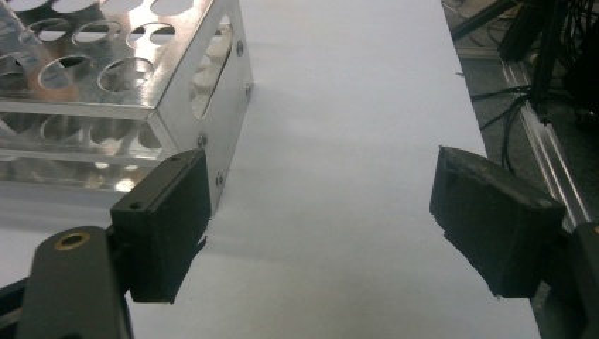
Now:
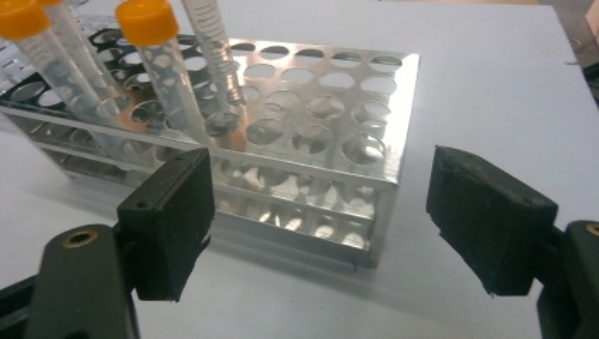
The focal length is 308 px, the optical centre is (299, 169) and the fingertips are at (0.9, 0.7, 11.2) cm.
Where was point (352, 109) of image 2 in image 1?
[127, 33]
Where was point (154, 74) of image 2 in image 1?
out of view
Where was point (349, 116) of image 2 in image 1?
[122, 40]
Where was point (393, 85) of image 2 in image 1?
[188, 3]
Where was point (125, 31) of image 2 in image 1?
out of view
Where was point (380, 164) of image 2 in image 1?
[141, 89]
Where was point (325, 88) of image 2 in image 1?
[105, 13]
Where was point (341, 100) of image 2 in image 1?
[118, 24]
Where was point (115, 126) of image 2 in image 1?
out of view
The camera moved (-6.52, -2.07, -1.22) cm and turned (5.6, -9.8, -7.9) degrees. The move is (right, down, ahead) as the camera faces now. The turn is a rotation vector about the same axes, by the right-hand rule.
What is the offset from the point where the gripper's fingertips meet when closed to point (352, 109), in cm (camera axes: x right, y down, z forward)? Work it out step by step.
Match in image 1: (127, 33)
Lens distortion: small
Corrected for the turn = (127, 33) rotated by (-5.6, 9.8, 7.9) degrees = (211, 59)
Disparity in x = 211 − 352 = -141 px
Pixels from centre = 211 − 299 = -88 px
Depth = (focal length × move right − pixels from centre × move ahead) / disparity = (308 × (-6.52) − (-88) × (-1.22)) / (-141) = (-2008.16 − 107.36) / (-141) = -2115.52 / (-141) = 15.0 cm
Right of the camera = (x − centre x) × depth / focal length = (352 − 299) × 15.0 / 308 = 2.6 cm
Down from the camera = (y − centre y) × depth / focal length = (109 − 169) × 15.0 / 308 = -2.9 cm
Offset = (right, down, depth) − fingertips = (2.6, -2.9, 15.0) − (0.9, 0.7, 11.2) = (1.7, -3.6, 3.8) cm
Between the fingers? no
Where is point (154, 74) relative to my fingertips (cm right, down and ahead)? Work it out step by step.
Match in image 1: out of view, so can't triangulate
Depth by eye ≈ 13.3 cm
Right of the camera = (x − centre x) × depth / focal length = (154 − 299) × 13.3 / 308 = -6.3 cm
Down from the camera = (y − centre y) × depth / focal length = (74 − 169) × 13.3 / 308 = -4.1 cm
Offset = (right, down, depth) − fingertips = (-6.3, -4.1, 13.3) − (0.9, 0.7, 11.2) = (-7.2, -4.8, 2.1) cm
Between the fingers? no
